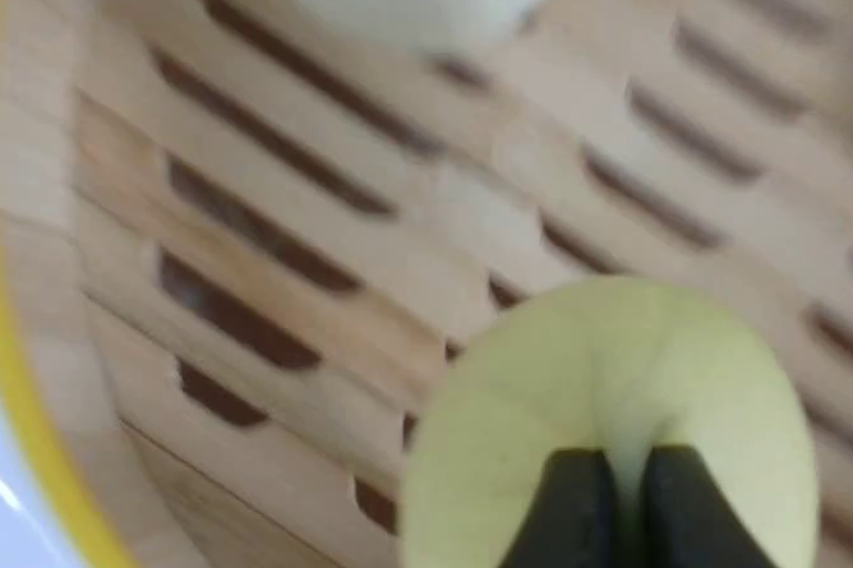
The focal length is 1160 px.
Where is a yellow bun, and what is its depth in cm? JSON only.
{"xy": [621, 370], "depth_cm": 12.4}
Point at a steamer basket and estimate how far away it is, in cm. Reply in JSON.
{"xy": [263, 204], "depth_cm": 23.5}
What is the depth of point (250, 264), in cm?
23.5
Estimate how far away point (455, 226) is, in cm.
23.5
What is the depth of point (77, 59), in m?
0.224
